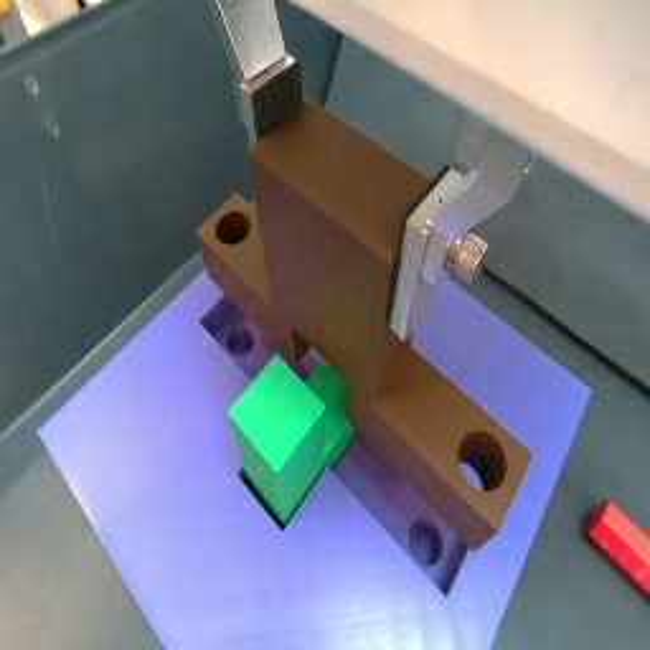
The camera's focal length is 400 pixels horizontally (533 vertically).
1. For the log: distance between the point at [580, 509] and the point at [229, 128], in centimeters?
34.2 centimetres
2. What is the distance between the camera and the point at [496, 29], in centimeters?
6.4 centimetres
3. Checking: how far is the point at [120, 62] from the point at [191, 506], in centimeters?
22.3 centimetres
4. So how far away from us is the point at [580, 509] in this picture, in centimeters?
25.9 centimetres
5. The point at [229, 128] is how far from the camera, in centimeters?
34.2 centimetres
